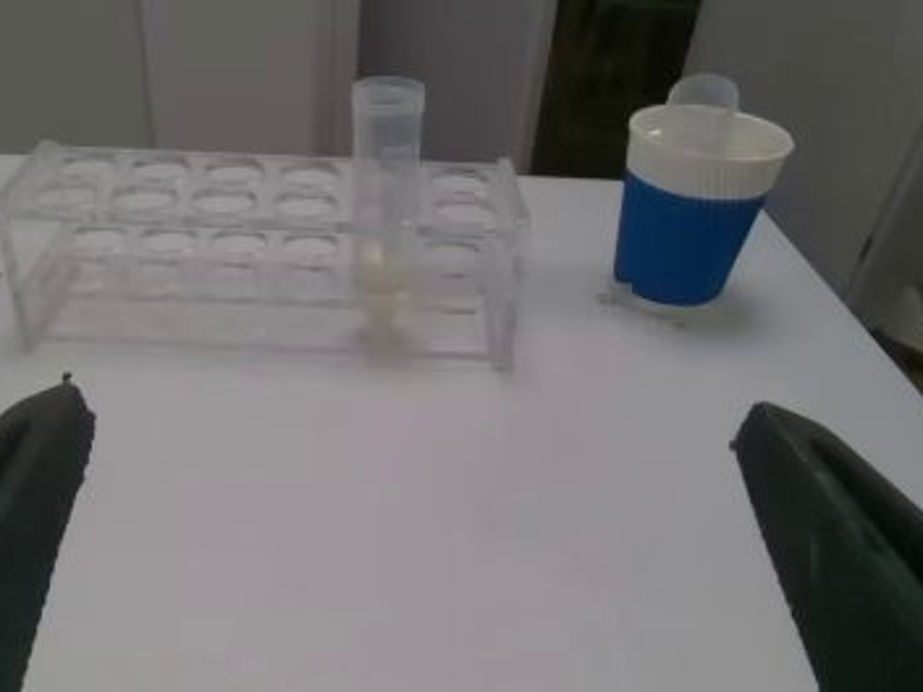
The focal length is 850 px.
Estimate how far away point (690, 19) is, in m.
2.44
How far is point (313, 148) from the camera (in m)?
1.11
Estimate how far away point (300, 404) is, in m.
0.39
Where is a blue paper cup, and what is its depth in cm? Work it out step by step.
Location: (706, 158)
Edges: (691, 306), (713, 108)
Size in the image = sqrt((713 - 691)**2 + (306 - 108)**2) = 199 px
True size ~ 9.8 cm
Distance from the camera = focal length * true size / size in the image = 850 * 9.8 / 199 = 41.9 cm
